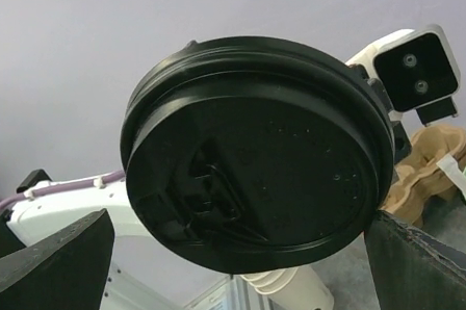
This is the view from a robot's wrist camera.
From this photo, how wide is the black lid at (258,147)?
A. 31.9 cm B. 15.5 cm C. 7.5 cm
C

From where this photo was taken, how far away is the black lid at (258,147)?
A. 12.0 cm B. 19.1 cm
A

